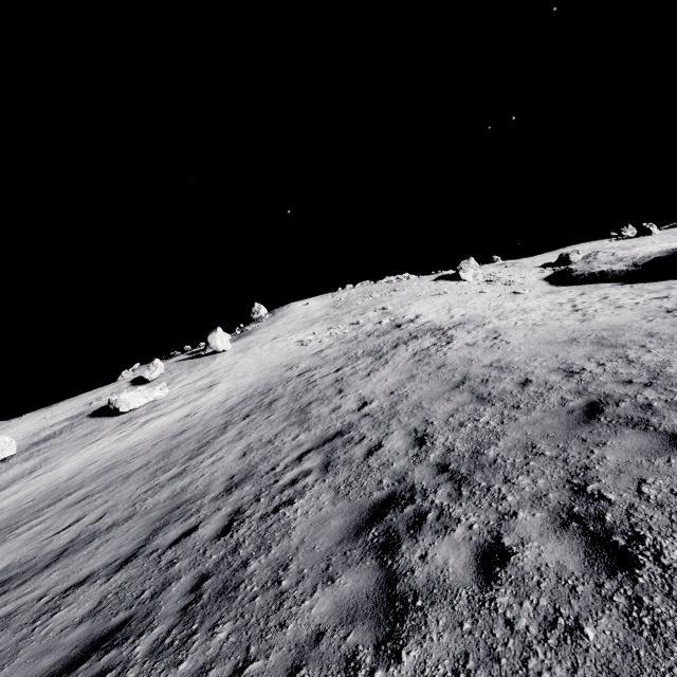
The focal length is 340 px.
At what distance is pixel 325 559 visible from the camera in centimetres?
444

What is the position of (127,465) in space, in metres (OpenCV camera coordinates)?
(-8.46, 5.11, 13.57)

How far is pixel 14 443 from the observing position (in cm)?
2030

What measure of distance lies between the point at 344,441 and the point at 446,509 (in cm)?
423

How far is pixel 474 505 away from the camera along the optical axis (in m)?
4.46

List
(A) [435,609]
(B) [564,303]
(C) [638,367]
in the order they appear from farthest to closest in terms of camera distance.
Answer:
(B) [564,303]
(C) [638,367]
(A) [435,609]

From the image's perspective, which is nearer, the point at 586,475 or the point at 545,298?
the point at 586,475

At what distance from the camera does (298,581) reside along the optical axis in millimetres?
4184

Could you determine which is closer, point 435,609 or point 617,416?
point 435,609

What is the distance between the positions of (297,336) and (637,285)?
29.1 meters

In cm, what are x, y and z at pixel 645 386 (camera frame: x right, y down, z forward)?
(556, 87, 612)

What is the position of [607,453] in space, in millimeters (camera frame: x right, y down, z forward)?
(3616, 1542, 4547)

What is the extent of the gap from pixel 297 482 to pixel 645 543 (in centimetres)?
564

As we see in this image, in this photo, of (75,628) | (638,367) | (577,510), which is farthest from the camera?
(638,367)

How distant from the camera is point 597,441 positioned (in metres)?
4.91

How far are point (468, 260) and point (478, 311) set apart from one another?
80.9 feet

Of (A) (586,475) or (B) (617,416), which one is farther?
(B) (617,416)

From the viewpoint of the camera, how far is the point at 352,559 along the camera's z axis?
4.25 metres

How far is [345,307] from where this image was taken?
47.1m

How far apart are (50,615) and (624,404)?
10.2m

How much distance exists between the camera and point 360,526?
193 inches

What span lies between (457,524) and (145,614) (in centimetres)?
444

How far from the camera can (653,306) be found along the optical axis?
13.4 meters
